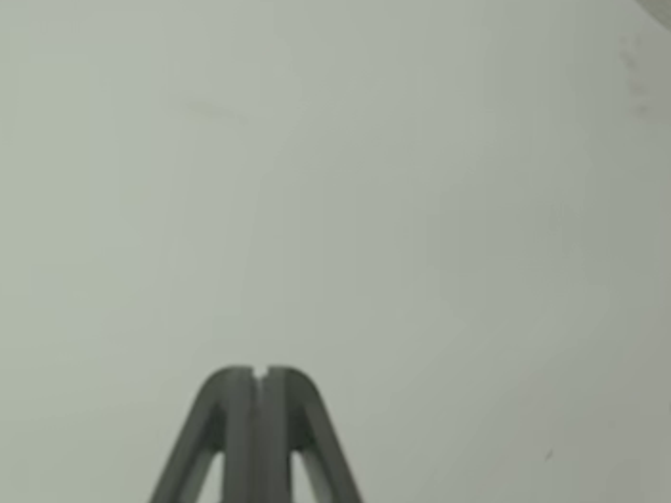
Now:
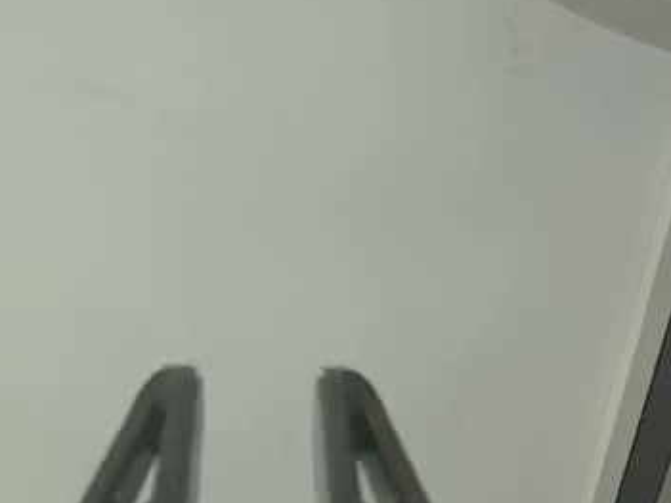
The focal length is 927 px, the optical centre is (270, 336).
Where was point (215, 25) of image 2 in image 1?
[327, 51]
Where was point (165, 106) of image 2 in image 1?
[271, 129]
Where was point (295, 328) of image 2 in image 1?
[385, 357]
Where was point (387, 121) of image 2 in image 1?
[494, 154]
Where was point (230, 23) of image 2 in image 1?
[342, 50]
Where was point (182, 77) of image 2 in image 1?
[290, 101]
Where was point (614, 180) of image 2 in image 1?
out of view
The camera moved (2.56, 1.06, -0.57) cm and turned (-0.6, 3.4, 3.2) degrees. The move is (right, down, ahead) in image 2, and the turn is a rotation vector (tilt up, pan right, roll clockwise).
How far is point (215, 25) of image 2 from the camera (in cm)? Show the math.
In image 1: (327, 51)
Lens distortion: small
Corrected for the turn = (327, 51) rotated by (0.6, -3.4, -3.2) degrees = (256, 40)
Parallax in x = 256 - 215 = 41 px
Pixels from centre = 256 - 270 = -14 px
Depth = (focal length * move right - pixels from centre * move ahead) / parallax = (927 * 2.56 - (-14) * (-0.57)) / 41 = (2373.12 - 7.98) / 41 = 2365.14 / 41 = 57.7 cm
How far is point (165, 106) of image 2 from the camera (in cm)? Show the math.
In image 1: (271, 129)
Lens distortion: small
Corrected for the turn = (271, 129) rotated by (0.6, -3.4, -3.2) degrees = (204, 120)
Parallax in x = 204 - 165 = 39 px
Pixels from centre = 204 - 270 = -66 px
Depth = (focal length * move right - pixels from centre * move ahead) / parallax = (927 * 2.56 - (-66) * (-0.57)) / 39 = (2373.12 - 37.62) / 39 = 2335.5 / 39 = 59.9 cm
